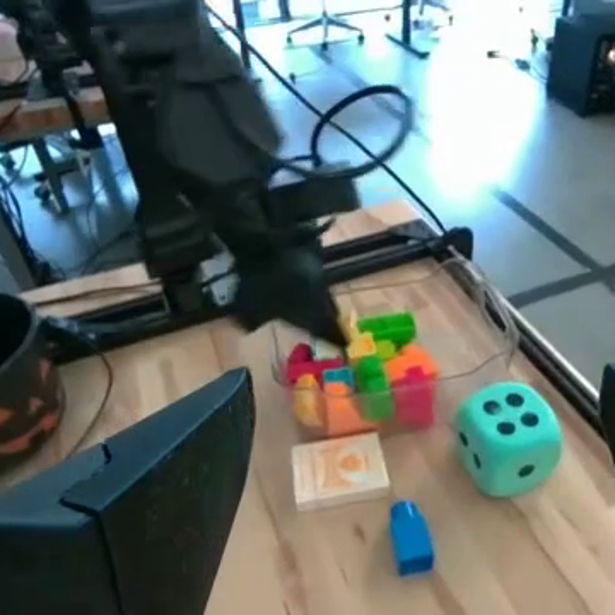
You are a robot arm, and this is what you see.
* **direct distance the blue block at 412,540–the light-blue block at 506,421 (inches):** 5.4
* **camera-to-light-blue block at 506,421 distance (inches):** 20.6
